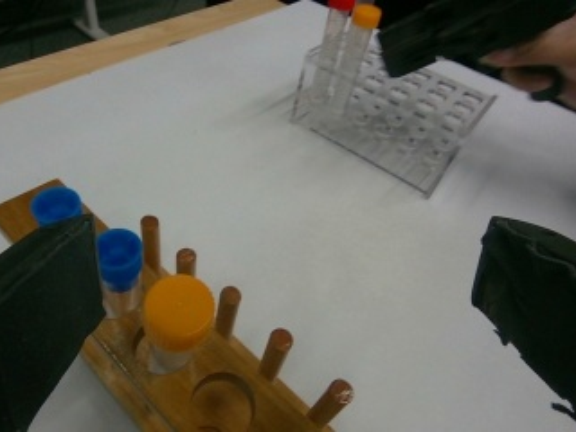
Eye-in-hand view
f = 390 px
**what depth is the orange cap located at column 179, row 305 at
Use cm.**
That's 11.4 cm.

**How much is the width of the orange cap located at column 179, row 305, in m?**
I'd estimate 0.020 m.

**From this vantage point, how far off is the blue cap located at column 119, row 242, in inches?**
I'd estimate 5.1 in.

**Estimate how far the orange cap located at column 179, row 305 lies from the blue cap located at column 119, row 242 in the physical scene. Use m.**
My estimate is 0.033 m.

